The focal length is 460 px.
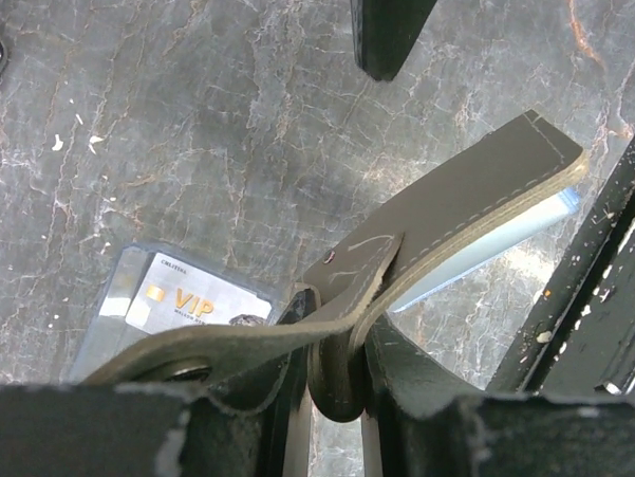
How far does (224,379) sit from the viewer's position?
3.10 inches

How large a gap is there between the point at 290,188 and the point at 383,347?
0.240 metres

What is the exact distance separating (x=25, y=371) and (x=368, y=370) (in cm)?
32.0

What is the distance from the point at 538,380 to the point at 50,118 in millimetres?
395

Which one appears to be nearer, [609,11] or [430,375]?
[430,375]

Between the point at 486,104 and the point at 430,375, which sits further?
the point at 486,104

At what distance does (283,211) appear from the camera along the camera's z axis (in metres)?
0.326

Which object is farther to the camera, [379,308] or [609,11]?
[609,11]

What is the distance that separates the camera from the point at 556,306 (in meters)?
0.334

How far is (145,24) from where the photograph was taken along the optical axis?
323mm

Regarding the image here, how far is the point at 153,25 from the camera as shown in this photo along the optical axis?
0.323m

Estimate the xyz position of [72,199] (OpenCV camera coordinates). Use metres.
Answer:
(-0.167, -0.027, 0.323)

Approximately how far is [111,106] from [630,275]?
39.7cm

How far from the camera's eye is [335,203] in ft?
1.073

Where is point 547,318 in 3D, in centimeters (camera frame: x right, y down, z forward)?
(17.4, 6.1, 33.4)

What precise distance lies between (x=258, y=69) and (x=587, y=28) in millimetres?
247

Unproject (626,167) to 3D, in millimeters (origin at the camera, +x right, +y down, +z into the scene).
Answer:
(235, -54, 333)

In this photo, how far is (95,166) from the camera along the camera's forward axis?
323 mm

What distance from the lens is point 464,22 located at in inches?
12.92

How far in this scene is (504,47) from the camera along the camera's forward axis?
329mm

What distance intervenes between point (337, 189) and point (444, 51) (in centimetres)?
12.7
